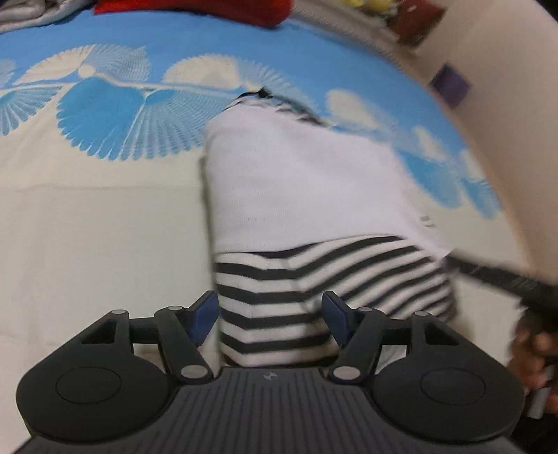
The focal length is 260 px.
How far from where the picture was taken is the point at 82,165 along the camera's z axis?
8.41 inches

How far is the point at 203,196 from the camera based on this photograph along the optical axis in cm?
25.6

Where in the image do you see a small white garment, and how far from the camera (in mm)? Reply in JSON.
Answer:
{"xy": [296, 188], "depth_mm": 199}

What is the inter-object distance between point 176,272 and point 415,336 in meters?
0.189

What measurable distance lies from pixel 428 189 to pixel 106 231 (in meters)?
0.562

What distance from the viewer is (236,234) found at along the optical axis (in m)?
0.174

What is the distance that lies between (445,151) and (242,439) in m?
0.918

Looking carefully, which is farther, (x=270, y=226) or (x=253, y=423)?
(x=270, y=226)

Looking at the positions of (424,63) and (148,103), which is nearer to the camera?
(148,103)

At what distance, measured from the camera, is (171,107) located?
0.989 ft

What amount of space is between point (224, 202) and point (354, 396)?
16.2cm

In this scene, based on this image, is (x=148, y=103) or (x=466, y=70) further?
(x=466, y=70)

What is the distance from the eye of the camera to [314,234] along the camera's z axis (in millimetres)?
183

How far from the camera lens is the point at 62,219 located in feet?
0.600

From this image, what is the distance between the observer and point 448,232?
1.434 feet

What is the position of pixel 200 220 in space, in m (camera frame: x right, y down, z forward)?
(-0.070, -0.013, 0.242)

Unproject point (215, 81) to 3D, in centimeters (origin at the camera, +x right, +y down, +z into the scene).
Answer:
(-9.5, -24.9, 36.7)

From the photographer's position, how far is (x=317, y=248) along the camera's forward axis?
177 millimetres
